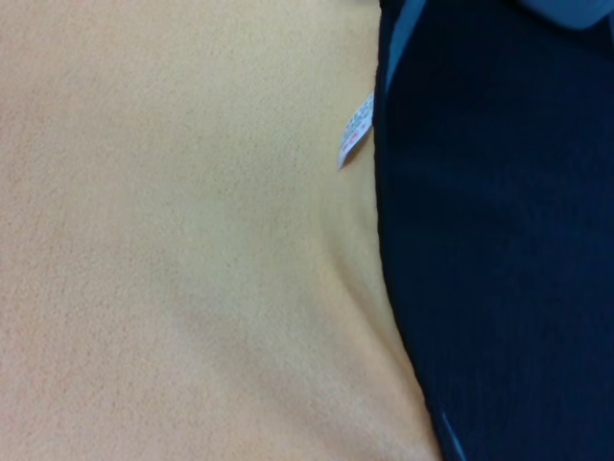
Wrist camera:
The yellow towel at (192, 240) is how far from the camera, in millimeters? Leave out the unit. 238
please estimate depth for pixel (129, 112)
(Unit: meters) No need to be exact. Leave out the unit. 0.25
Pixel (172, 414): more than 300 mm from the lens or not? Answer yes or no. no
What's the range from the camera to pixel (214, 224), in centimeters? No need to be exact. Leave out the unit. 24
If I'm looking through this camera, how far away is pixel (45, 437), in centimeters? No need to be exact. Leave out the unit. 19
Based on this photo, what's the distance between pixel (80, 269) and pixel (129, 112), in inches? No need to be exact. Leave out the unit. 3
